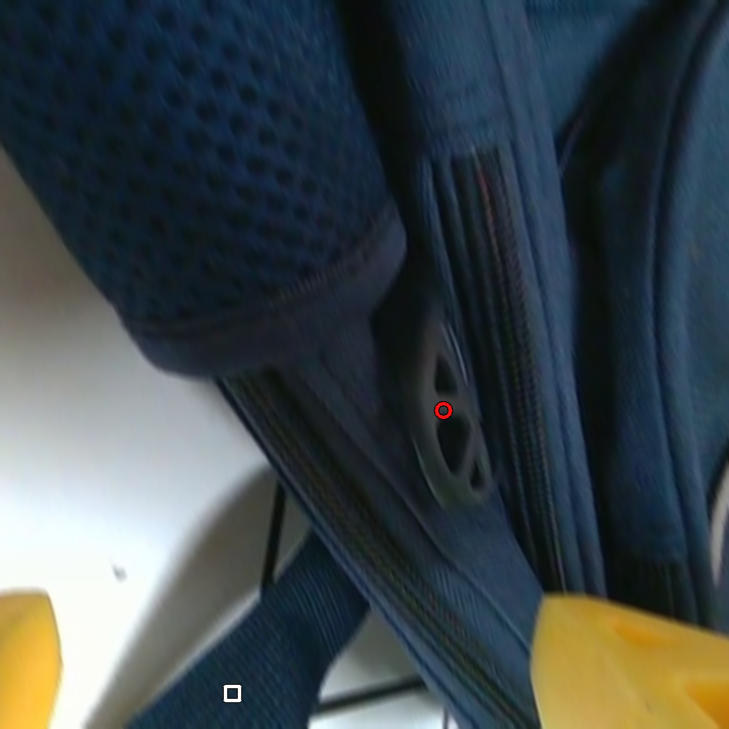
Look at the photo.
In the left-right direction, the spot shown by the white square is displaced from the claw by 1.1cm left.
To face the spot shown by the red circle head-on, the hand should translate 1.9cm right and 2.1cm up.
